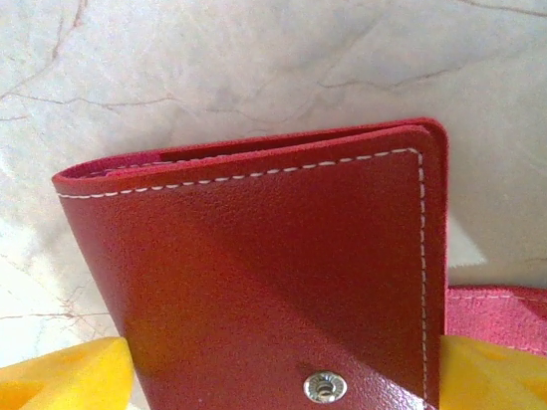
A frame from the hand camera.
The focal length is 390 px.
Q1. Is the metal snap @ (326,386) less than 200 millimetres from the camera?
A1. Yes

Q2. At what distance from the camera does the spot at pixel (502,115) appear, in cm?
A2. 7.5 centimetres

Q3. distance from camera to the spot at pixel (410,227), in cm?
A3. 7.2 centimetres

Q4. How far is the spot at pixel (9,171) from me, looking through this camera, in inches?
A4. 3.7 inches

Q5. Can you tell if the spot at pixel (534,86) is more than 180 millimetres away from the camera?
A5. No

